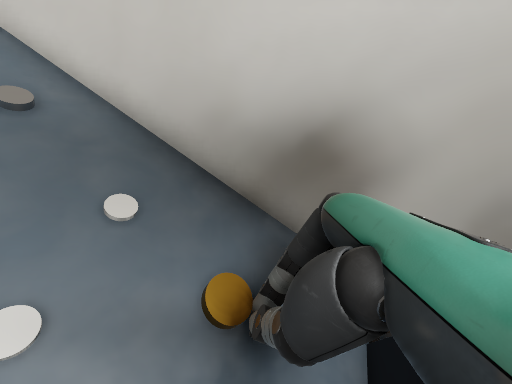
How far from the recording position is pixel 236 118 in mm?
248

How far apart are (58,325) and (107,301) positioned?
2.7cm

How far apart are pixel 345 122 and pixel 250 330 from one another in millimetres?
192

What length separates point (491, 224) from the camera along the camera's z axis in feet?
0.714

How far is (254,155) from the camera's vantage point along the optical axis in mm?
264

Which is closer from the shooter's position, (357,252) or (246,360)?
(357,252)

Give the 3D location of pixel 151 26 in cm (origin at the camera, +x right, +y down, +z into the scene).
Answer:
(-10.0, -15.8, 22.7)

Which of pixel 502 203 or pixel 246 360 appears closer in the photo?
pixel 246 360

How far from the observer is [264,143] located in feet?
0.826

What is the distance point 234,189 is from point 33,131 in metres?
0.202

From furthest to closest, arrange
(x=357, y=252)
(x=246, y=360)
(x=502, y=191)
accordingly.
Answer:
(x=502, y=191) → (x=246, y=360) → (x=357, y=252)

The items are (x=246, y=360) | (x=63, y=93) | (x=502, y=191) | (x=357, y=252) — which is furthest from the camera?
(x=63, y=93)

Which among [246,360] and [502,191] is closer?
[246,360]

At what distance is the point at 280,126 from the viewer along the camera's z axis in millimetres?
236

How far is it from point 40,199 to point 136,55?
16.7 centimetres

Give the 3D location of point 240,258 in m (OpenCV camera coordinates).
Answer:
(-0.015, 0.066, 0.237)

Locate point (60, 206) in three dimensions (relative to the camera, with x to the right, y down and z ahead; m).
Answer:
(-0.154, 0.011, 0.188)

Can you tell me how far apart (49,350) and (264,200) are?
21.7 centimetres

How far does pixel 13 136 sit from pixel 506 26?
0.378 m

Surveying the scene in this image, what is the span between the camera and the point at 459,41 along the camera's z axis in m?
0.163

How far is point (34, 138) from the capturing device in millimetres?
214

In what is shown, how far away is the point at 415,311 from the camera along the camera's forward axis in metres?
0.066

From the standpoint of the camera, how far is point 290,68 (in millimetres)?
206
